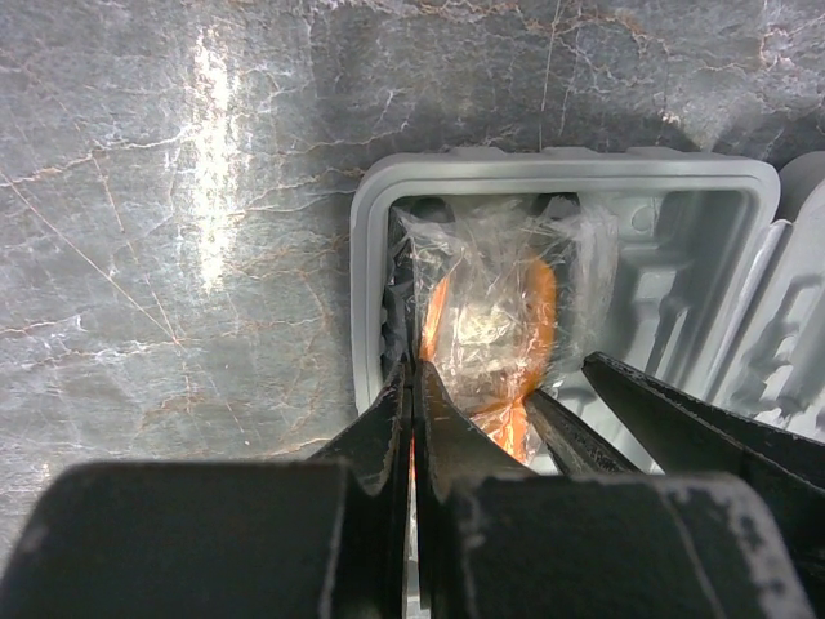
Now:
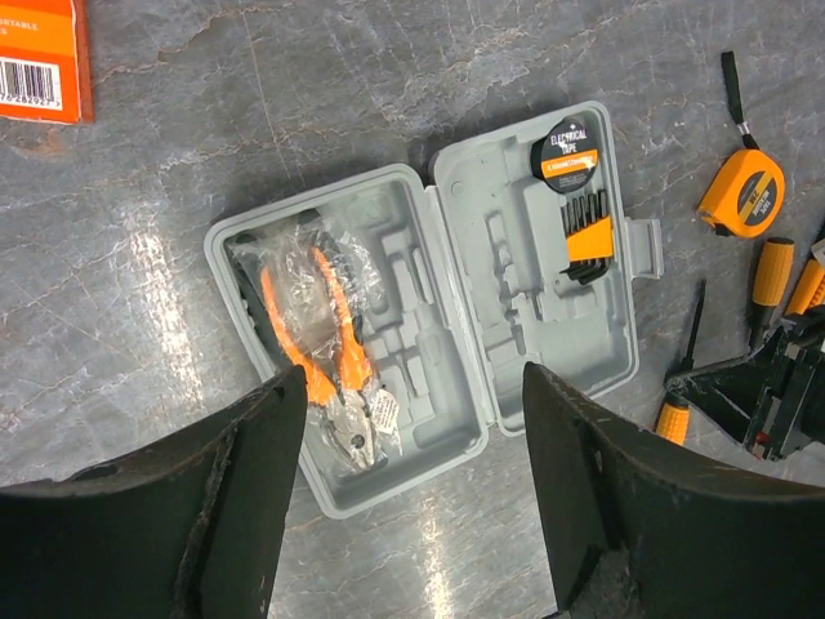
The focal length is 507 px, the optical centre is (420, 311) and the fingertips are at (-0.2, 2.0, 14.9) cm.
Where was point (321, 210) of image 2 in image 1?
[583, 201]
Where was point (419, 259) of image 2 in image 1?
[681, 325]
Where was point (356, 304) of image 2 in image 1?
[551, 377]
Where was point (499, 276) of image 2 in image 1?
[759, 374]
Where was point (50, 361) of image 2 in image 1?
[21, 292]
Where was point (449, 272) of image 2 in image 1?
[715, 361]
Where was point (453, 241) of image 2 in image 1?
[746, 315]
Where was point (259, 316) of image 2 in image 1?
[397, 343]
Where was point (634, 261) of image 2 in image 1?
out of view
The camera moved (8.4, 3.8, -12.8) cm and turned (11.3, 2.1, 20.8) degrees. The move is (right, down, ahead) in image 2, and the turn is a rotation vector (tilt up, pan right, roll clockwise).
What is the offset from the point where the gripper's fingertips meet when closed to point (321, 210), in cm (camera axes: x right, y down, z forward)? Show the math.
Match in image 1: (583, 201)
Lens distortion: small
Corrected for the turn = (583, 201) rotated by (-11.3, -2.1, -20.8) degrees = (528, 256)
Parallax in x = 528 − 321 = 207 px
Pixels from centre = 528 − 420 = 108 px
Depth = (focal length × move right − pixels from centre × move ahead) ÷ parallax = (507 × 8.4 − 108 × (-12.8)) ÷ 207 = (4258.8 − (-1382.4)) ÷ 207 = 5641.2 ÷ 207 = 27.3 cm
Right of the camera = (x − centre x) × depth ÷ focal length = (321 − 420) × 27.3 ÷ 507 = -5.3 cm
Down from the camera = (y − centre y) × depth ÷ focal length = (210 − 311) × 27.3 ÷ 507 = -5.4 cm
Offset = (right, down, depth) − fingertips = (-5.3, -5.4, 27.3) − (-0.2, 2.0, 14.9) = (-5.1, -7.4, 12.4) cm
Would closing now pinch that exact spot? no
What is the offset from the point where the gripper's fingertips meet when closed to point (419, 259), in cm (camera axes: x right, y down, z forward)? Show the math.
Match in image 1: (681, 325)
Lens distortion: small
Corrected for the turn = (681, 325) rotated by (-11.3, -2.1, -20.8) degrees = (666, 333)
Parallax in x = 666 − 419 = 247 px
Pixels from centre = 666 − 420 = 246 px
Depth = (focal length × move right − pixels from centre × move ahead) ÷ parallax = (507 × 8.4 − 246 × (-12.8)) ÷ 247 = (4258.8 − (-3148.8)) ÷ 247 = 7407.6 ÷ 247 = 30.0 cm
Right of the camera = (x − centre x) × depth ÷ focal length = (419 − 420) × 30.0 ÷ 507 = -0.1 cm
Down from the camera = (y − centre y) × depth ÷ focal length = (259 − 311) × 30.0 ÷ 507 = -3.1 cm
Offset = (right, down, depth) − fingertips = (-0.1, -3.1, 30.0) − (-0.2, 2.0, 14.9) = (0.1, -5.1, 15.1) cm
Would closing now pinch that exact spot? no
